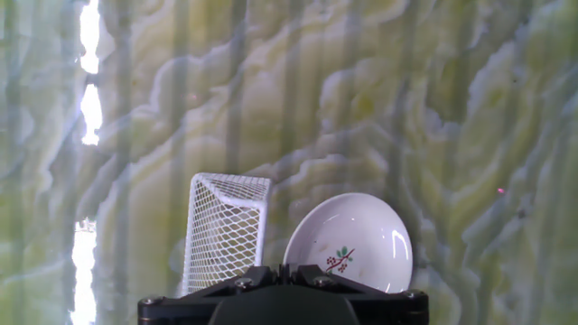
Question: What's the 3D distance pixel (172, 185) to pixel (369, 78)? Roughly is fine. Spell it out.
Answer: Sixteen centimetres.

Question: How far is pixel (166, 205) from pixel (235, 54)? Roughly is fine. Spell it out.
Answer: Twelve centimetres.

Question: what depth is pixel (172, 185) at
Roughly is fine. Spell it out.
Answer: Thirty centimetres.

